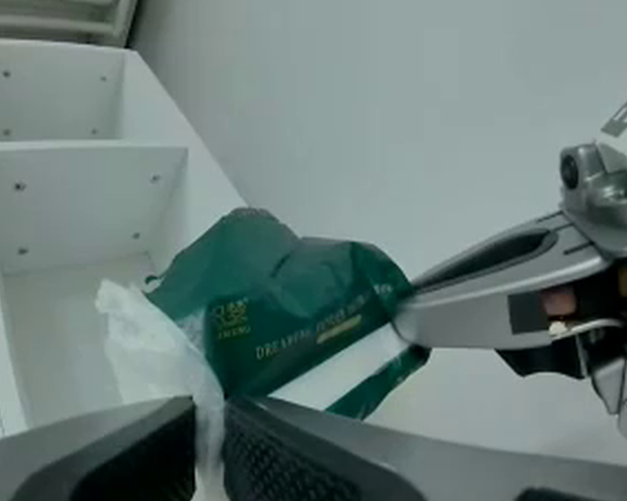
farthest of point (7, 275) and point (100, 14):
point (100, 14)
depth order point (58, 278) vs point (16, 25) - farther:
point (16, 25)
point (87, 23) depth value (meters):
0.83
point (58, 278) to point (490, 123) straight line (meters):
0.71
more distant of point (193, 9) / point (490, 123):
point (193, 9)
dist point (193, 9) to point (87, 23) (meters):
0.39
